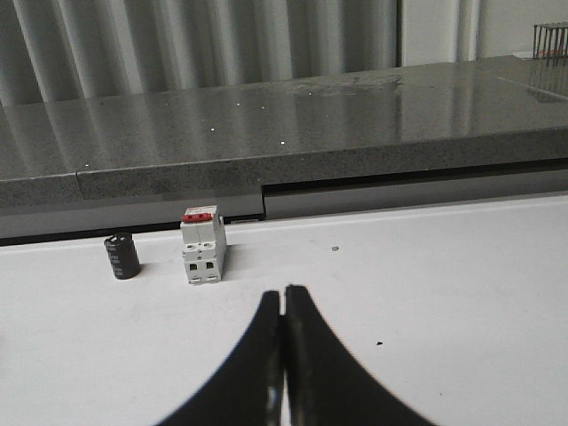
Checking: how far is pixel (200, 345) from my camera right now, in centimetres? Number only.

39.0

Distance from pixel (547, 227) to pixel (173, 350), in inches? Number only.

17.1

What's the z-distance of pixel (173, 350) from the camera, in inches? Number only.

15.3

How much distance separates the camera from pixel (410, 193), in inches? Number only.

23.3

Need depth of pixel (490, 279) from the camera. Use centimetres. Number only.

43.6

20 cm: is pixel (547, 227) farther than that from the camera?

Yes.

